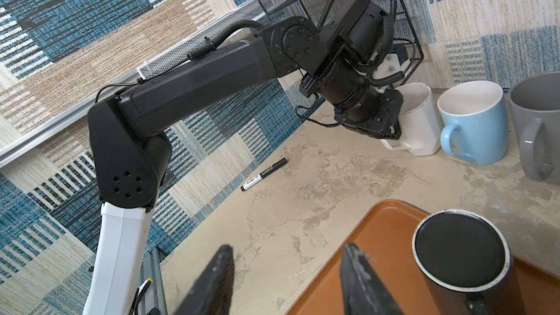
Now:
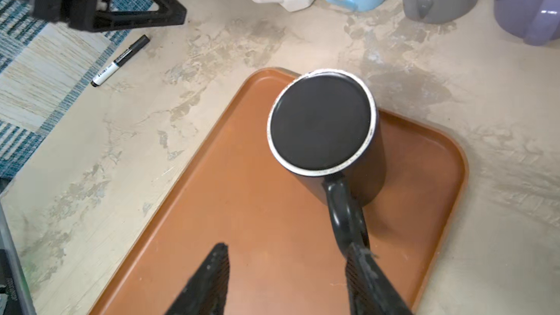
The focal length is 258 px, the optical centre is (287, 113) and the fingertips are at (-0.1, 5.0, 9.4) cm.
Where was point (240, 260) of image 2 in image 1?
out of view
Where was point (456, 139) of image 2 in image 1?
out of view
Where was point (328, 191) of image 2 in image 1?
[470, 310]
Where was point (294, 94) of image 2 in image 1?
[433, 223]
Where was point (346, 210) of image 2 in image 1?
out of view
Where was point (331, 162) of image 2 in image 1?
[472, 283]
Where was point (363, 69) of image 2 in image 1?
[487, 215]
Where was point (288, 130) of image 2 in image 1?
[430, 250]
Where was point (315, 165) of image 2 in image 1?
[457, 283]
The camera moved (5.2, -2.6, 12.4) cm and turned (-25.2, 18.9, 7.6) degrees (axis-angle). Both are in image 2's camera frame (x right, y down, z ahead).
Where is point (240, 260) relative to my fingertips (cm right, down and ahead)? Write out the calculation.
Same point in image 1: out of view, so can't triangulate
Estimated depth ~ 25.7 cm
Right of the camera ~ -4.7 cm
Down from the camera ~ 13.8 cm
From the fingertips = (right, down, depth) - fingertips = (-4.7, 13.8, 25.7) - (-0.1, 5.0, 9.4) = (-4.6, 8.8, 16.3) cm
Would closing now pinch that exact spot? no
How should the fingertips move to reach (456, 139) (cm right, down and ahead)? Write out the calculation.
Same point in image 1: out of view, so can't triangulate
Estimated depth ~ 23.4 cm
Right of the camera ~ 15.3 cm
Down from the camera ~ 2.2 cm
From the fingertips = (right, down, depth) - fingertips = (15.3, 2.2, 23.4) - (-0.1, 5.0, 9.4) = (15.4, -2.8, 14.0) cm
Would closing now pinch that exact spot? no
